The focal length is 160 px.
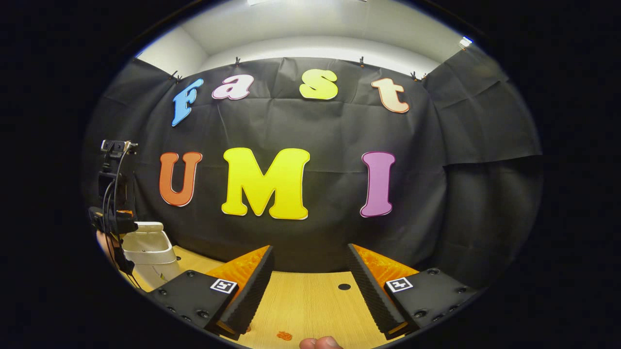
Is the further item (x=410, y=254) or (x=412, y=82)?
(x=412, y=82)

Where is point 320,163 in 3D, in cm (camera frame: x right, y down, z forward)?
(3.6, -6.9, 57.5)

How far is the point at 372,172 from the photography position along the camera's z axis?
573 millimetres

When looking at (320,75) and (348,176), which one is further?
(320,75)

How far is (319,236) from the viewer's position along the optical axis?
0.573 meters

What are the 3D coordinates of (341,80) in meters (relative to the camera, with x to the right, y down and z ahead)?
(0.166, -0.603, 0.662)

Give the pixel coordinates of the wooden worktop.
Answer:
[310,300]

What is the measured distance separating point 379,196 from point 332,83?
0.665 meters

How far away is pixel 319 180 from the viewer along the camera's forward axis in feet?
1.860

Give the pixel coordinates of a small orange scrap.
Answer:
(283, 335)

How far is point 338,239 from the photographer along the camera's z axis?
58.3cm

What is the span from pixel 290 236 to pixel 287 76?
2.808 ft

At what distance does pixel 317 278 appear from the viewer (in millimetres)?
585

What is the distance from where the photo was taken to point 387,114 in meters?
0.639

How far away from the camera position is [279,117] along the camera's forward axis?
59.6 cm

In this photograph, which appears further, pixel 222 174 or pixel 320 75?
pixel 320 75

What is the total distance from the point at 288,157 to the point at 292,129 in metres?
0.135

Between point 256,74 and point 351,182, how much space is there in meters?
0.802

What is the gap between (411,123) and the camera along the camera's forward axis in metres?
0.630
